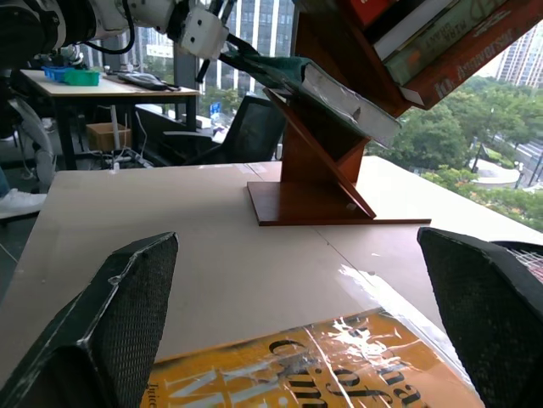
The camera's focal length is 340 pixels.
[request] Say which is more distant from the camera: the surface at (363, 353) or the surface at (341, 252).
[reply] surface at (341, 252)
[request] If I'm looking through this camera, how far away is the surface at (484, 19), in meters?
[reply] 0.377
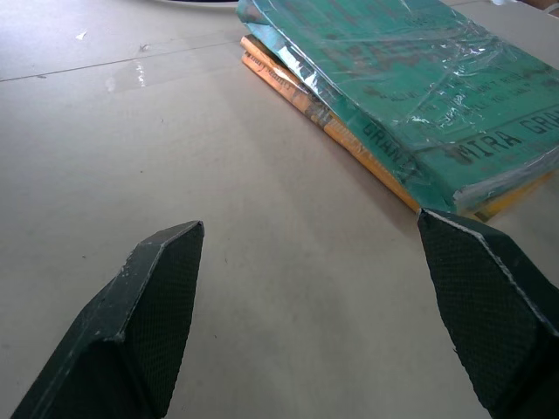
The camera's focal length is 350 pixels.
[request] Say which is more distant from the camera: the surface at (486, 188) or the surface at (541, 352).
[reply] surface at (486, 188)
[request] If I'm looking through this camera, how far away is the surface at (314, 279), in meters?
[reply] 0.156
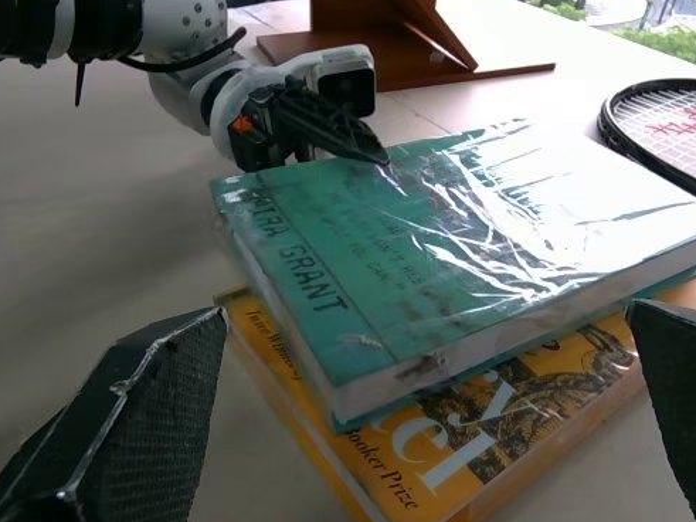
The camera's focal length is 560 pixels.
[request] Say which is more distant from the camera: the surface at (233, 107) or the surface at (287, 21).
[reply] surface at (287, 21)
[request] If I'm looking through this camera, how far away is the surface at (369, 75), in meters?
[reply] 0.382
